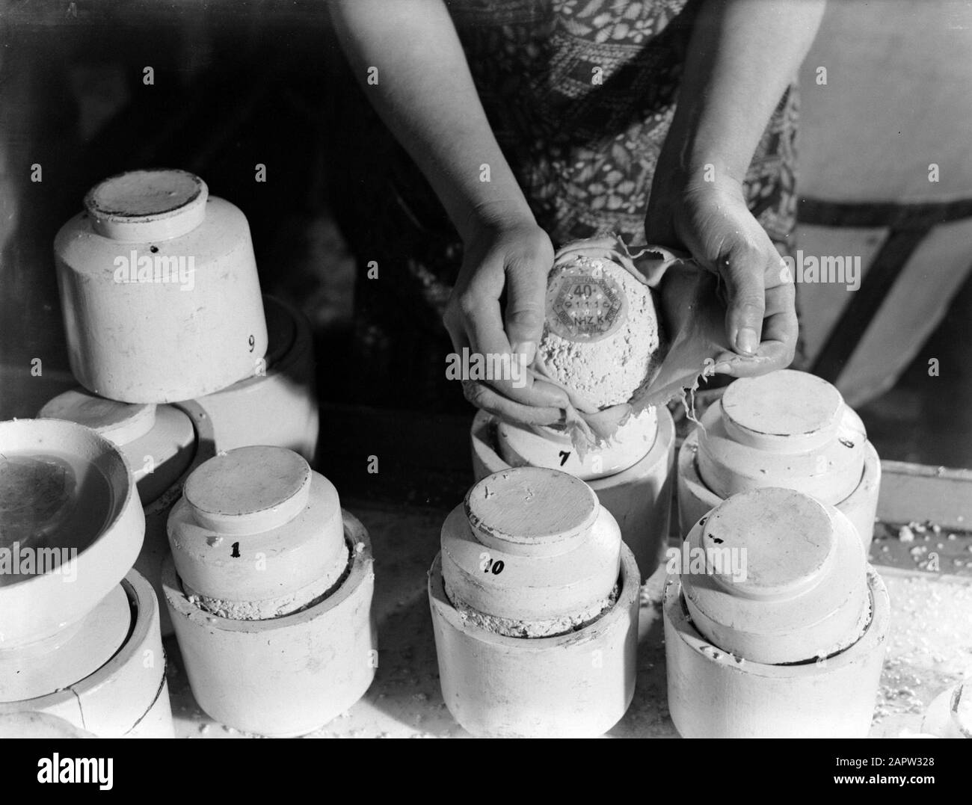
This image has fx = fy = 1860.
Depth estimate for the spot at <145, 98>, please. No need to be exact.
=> 1.8 m
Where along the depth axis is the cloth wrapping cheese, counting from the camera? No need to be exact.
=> 1.4 m
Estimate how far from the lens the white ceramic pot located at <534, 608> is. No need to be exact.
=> 1.3 m
